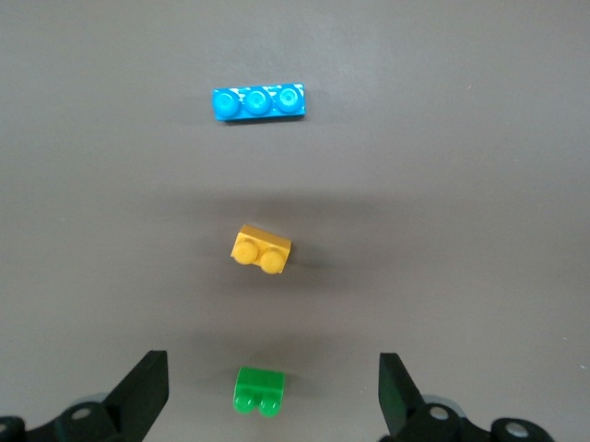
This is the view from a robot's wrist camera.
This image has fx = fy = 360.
For a student exercise: find the displacement, in the gripper frame, from the fingertips to the small yellow-orange plastic two-stud block at (x=259, y=248). I need it in cm. Format: JSON Count right and up and forward as positive.
Answer:
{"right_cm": -3.4, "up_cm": 1.4, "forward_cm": 25.0}
